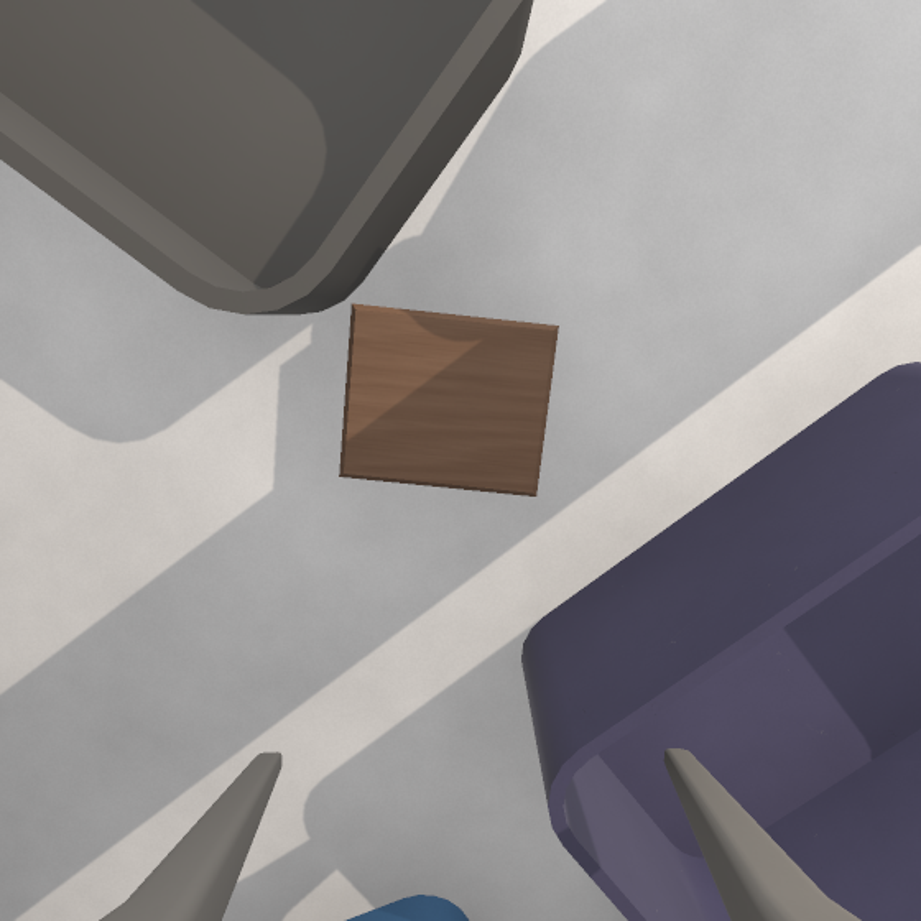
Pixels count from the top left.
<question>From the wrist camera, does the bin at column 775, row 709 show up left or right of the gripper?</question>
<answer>Right.</answer>
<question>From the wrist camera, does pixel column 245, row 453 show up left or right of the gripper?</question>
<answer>Left.</answer>
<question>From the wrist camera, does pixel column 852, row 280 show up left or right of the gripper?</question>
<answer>Right.</answer>
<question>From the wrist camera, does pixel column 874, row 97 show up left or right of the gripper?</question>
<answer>Right.</answer>
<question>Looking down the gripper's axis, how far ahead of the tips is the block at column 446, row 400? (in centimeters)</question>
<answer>3.1 centimeters.</answer>
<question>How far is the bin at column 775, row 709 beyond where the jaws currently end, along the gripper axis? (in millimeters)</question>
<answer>58 millimeters.</answer>
